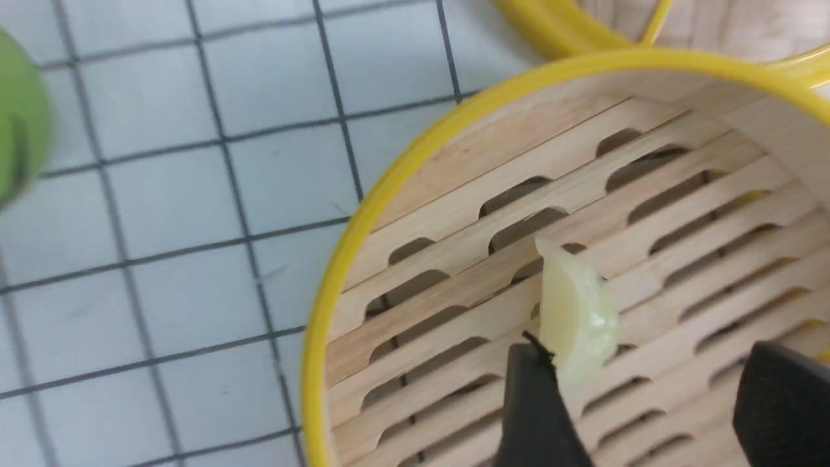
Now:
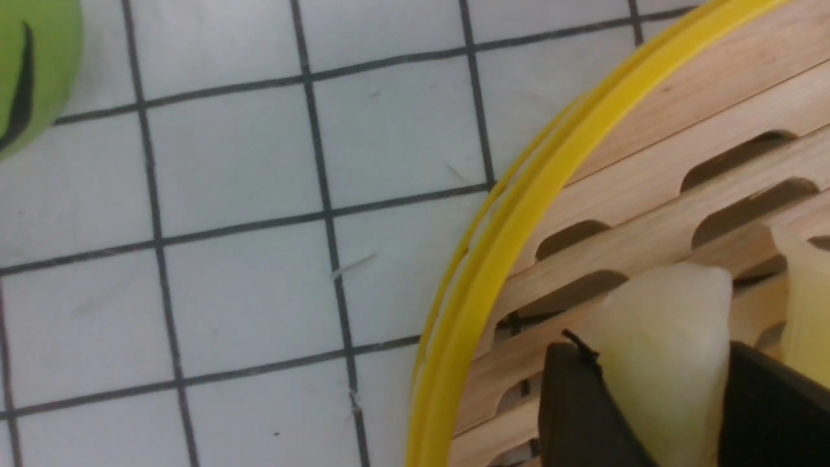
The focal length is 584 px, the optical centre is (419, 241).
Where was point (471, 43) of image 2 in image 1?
[342, 114]
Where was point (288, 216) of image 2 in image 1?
[218, 240]
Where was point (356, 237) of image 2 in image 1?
[271, 255]
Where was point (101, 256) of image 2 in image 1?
[83, 276]
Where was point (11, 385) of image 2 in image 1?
[29, 368]
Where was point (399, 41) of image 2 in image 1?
[290, 112]
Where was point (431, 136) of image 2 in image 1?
[317, 179]
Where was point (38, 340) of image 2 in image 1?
[42, 339]
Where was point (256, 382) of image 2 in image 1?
[203, 358]
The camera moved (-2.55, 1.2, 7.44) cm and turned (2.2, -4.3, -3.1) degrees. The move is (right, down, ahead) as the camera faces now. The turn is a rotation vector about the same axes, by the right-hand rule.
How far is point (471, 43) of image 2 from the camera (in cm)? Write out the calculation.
Match in image 1: (342, 114)
Lens distortion: small
Corrected for the turn = (342, 114) rotated by (-2.2, 4.3, 3.1) degrees = (393, 135)
Shift in y = 135 - 43 = 92 px
Pixels from centre = 135 - 241 = -106 px
Depth = (focal length × move down - pixels from centre × move ahead) / shift = (584 × 1.2 - (-106) × 7.44) / 92 = (700.8 - (-788.64)) / 92 = 1489.44 / 92 = 16.2 cm
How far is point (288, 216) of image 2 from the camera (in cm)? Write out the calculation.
Match in image 1: (218, 240)
Lens distortion: small
Corrected for the turn = (218, 240) rotated by (-2.2, 4.3, 3.1) degrees = (266, 253)
Shift in y = 253 - 216 = 37 px
Pixels from centre = 253 - 241 = 12 px
Depth = (focal length × move down - pixels from centre × move ahead) / shift = (584 × 1.2 - 12 × 7.44) / 37 = (700.8 - 89.28) / 37 = 611.52 / 37 = 16.5 cm
